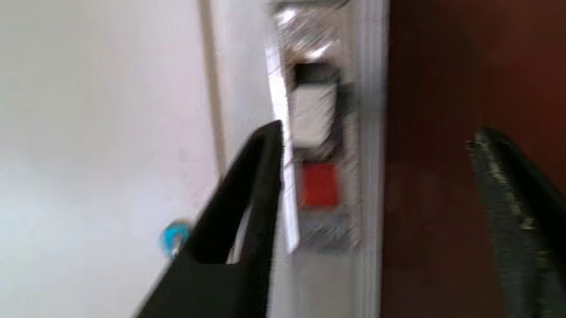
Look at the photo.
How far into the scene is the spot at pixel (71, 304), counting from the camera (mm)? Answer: Roughly 622 mm
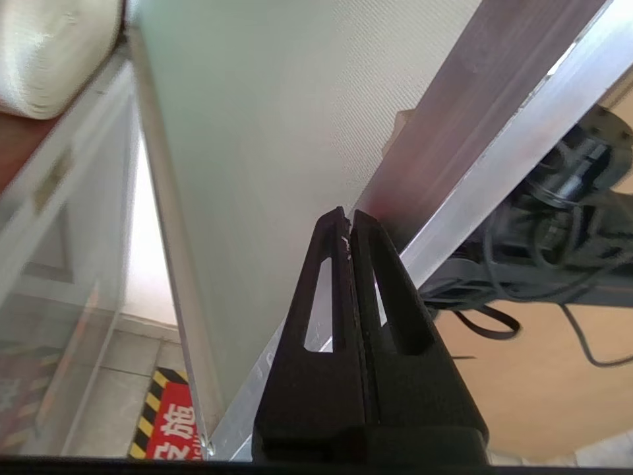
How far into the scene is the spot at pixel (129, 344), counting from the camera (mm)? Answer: Roughly 1395 mm
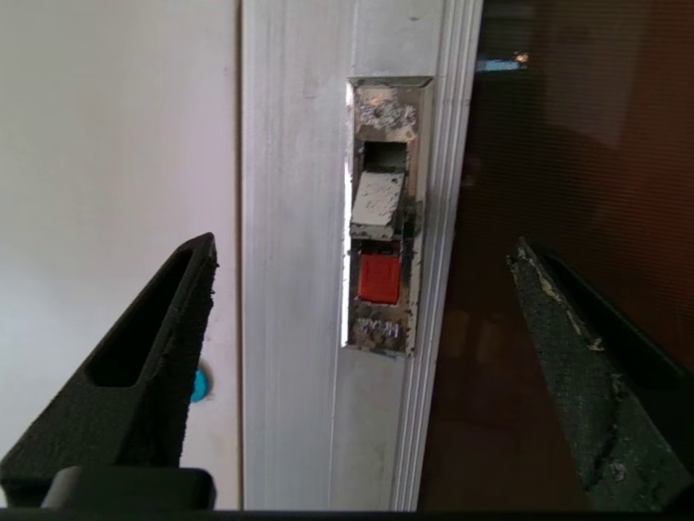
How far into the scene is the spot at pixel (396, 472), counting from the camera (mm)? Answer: Roughly 160 mm
